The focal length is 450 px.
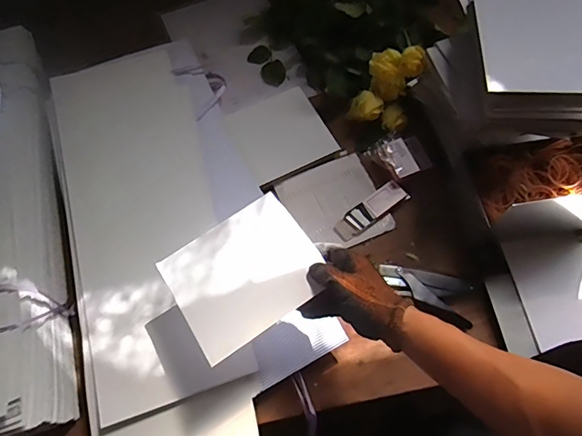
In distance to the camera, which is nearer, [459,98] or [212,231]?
[212,231]

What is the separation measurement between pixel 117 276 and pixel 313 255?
0.302m

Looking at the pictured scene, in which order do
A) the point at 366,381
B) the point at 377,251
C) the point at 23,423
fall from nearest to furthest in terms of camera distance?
the point at 23,423 < the point at 366,381 < the point at 377,251

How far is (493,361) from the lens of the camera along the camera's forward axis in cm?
42.2

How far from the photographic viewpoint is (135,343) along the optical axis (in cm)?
62.0

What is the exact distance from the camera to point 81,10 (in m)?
1.043

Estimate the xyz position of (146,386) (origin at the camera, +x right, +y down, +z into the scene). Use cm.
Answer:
(-19.0, 22.2, 59.7)

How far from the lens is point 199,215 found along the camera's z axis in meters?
0.689

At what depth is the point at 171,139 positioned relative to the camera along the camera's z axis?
0.748 m

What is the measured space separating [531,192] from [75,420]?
72.5cm

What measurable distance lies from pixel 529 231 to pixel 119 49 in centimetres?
99.0

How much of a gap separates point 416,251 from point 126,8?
864mm

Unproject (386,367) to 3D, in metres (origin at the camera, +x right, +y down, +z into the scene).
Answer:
(0.138, 0.214, 0.634)

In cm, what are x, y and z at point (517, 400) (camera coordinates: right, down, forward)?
(20.6, 16.6, 39.7)

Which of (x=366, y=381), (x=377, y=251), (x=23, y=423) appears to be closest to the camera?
(x=23, y=423)

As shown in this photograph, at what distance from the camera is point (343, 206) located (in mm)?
740

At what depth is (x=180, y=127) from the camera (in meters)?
0.758

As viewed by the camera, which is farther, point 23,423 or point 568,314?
point 568,314

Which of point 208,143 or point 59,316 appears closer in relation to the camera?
point 59,316

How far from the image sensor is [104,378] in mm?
608

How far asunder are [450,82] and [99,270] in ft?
1.928

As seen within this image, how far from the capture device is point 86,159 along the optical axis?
2.427 ft

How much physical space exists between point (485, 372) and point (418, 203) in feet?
1.178
